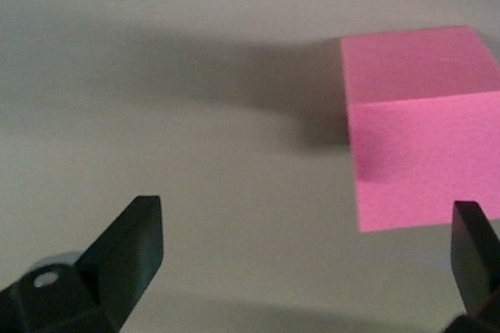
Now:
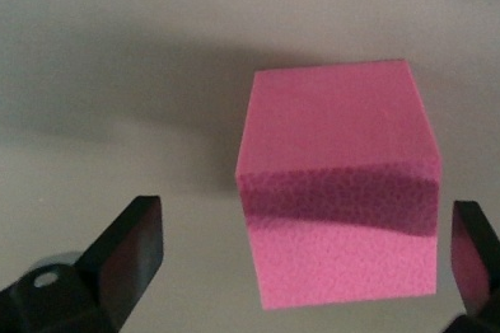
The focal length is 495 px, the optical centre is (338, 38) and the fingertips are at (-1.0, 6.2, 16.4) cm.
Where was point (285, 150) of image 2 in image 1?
[386, 89]
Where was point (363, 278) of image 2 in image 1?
[448, 201]
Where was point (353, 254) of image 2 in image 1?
[439, 179]
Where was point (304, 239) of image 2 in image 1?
[399, 165]
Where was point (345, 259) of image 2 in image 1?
[432, 184]
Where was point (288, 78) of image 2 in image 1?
[372, 41]
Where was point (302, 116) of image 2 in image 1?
[392, 65]
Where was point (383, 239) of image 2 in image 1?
[466, 164]
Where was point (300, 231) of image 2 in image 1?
[396, 158]
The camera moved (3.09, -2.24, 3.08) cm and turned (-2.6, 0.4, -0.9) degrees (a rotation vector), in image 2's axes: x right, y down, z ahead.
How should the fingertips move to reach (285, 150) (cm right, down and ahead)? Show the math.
In image 1: (386, 89)
Lens distortion: small
Without the rotation = (386, 89) rotated by (2.6, -0.4, 0.9) degrees = (382, 67)
Shift in x = 382 − 285 = 97 px
Pixels from centre = 382 − 338 = 44 px
Depth = (focal length × move right − pixels from centre × move ahead) ÷ shift = (495 × 3.09 − 44 × 3.08) ÷ 97 = (1529.55 − 135.52) ÷ 97 = 1394.03 ÷ 97 = 14.4 cm
Right of the camera = (x − centre x) × depth ÷ focal length = (285 − 338) × 14.4 ÷ 495 = -1.5 cm
Down from the camera = (y − centre y) × depth ÷ focal length = (150 − 38) × 14.4 ÷ 495 = 3.3 cm
From the fingertips = (right, down, depth) − fingertips = (-1.5, 3.3, 14.4) − (-1.0, 6.2, 16.4) = (-0.5, -2.9, -2.0) cm
Would closing now pinch that exact spot? no
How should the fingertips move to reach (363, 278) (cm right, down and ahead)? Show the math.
In image 1: (448, 201)
Lens distortion: small
Without the rotation = (448, 201) rotated by (2.6, -0.4, 0.9) degrees = (441, 178)
Shift in y = 178 − 278 = -100 px
Pixels from centre = 178 − 38 = 140 px
Depth = (focal length × move down − pixels from centre × move ahead) ÷ shift = (495 × (-2.24) − 140 × 3.08) ÷ (-100) = (-1108.8 − 431.2) ÷ (-100) = -1540 ÷ (-100) = 15.4 cm
Right of the camera = (x − centre x) × depth ÷ focal length = (363 − 338) × 15.4 ÷ 495 = 0.8 cm
Down from the camera = (y − centre y) × depth ÷ focal length = (278 − 38) × 15.4 ÷ 495 = 7.5 cm
From the fingertips = (right, down, depth) − fingertips = (0.8, 7.5, 15.4) − (-1.0, 6.2, 16.4) = (1.8, 1.3, -1.0) cm
Would closing now pinch that exact spot? maybe
